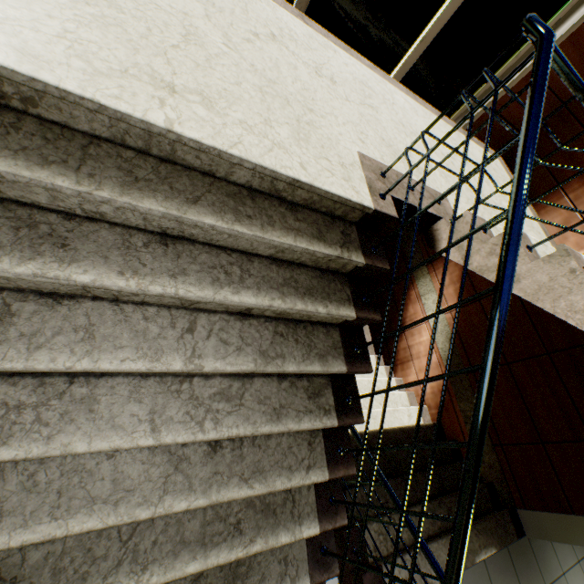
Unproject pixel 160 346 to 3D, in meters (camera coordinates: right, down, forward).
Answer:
(-0.60, 0.25, 1.33)

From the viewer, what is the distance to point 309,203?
1.74 metres

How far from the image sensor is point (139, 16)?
147 centimetres

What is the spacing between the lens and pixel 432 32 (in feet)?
10.4

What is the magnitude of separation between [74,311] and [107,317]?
0.12m

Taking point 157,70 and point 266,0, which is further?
point 266,0

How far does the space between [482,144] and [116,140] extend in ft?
16.2

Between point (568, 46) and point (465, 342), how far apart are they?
386 cm

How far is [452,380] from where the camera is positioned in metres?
4.73

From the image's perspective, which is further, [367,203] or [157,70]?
[367,203]

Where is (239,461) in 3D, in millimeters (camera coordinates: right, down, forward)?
(-288, 930, 1604)

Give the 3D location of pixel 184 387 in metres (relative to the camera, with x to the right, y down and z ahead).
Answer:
(-0.54, 0.48, 1.47)

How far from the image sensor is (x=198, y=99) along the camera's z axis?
1.42 m

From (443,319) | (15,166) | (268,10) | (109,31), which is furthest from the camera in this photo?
(443,319)

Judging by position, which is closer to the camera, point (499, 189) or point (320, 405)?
point (320, 405)

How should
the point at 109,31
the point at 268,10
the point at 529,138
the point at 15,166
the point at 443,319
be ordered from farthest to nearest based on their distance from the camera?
the point at 443,319
the point at 268,10
the point at 109,31
the point at 529,138
the point at 15,166

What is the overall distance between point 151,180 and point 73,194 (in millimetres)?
303

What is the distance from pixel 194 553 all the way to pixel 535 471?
4311mm

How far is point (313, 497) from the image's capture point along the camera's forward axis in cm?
189

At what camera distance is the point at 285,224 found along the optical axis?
1.60 meters

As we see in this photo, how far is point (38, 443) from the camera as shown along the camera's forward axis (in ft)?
3.67

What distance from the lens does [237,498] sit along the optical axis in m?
1.52

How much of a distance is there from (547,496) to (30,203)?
5580 millimetres
